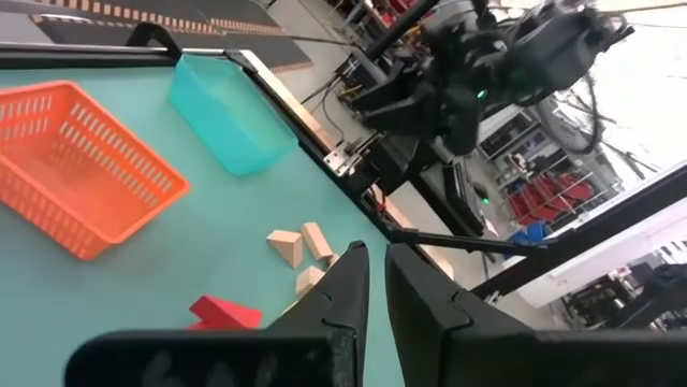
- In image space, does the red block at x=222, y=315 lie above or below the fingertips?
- below
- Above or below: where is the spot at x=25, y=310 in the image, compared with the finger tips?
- below
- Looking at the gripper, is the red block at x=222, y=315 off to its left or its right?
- left
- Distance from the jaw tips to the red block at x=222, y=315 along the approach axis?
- ~16.0 cm
